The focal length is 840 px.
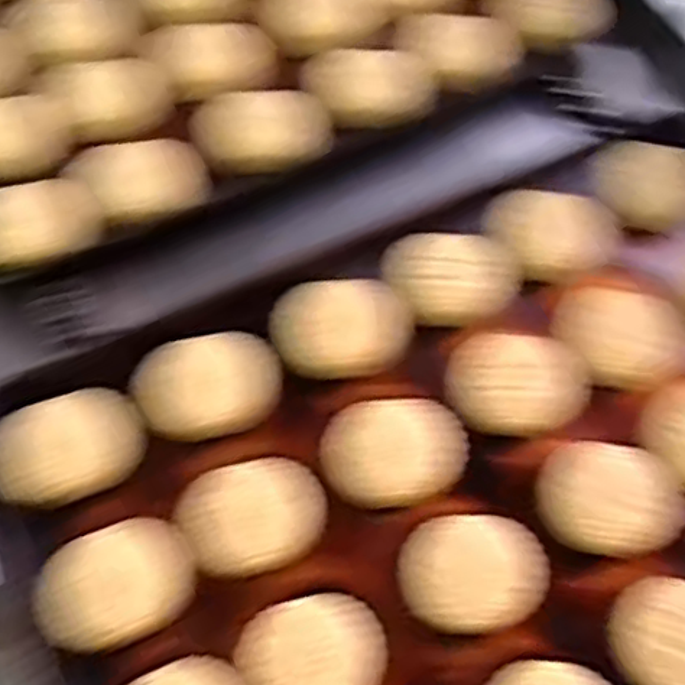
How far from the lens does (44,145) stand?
67.6cm

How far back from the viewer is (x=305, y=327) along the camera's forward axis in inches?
22.81

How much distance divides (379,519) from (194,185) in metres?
0.299

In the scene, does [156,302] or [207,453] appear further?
[156,302]

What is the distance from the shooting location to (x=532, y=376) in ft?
1.831

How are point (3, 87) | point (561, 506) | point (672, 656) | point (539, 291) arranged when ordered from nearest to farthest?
point (672, 656) < point (561, 506) < point (539, 291) < point (3, 87)

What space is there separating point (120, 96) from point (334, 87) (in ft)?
0.582

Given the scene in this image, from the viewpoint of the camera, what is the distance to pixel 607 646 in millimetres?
512

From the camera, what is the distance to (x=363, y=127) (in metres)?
0.677

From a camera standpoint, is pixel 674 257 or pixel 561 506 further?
pixel 674 257

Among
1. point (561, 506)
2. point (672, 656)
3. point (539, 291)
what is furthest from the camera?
point (539, 291)

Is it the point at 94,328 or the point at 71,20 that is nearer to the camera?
the point at 94,328

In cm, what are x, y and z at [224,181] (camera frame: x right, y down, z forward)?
(-9.3, -12.8, 66.6)

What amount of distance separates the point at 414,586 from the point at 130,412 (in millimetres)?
221

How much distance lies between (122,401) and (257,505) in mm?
123

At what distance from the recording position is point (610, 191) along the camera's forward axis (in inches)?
25.45

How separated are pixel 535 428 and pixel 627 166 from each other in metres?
0.235

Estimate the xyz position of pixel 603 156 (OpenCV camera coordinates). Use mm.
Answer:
(210, -149, 658)

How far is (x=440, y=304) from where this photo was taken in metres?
0.595

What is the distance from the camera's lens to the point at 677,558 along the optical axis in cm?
53.0

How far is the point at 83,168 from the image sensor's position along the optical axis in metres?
0.644

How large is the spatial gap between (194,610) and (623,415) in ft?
1.046

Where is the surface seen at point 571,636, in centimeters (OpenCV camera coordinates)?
(14.2, 18.2, 52.0)
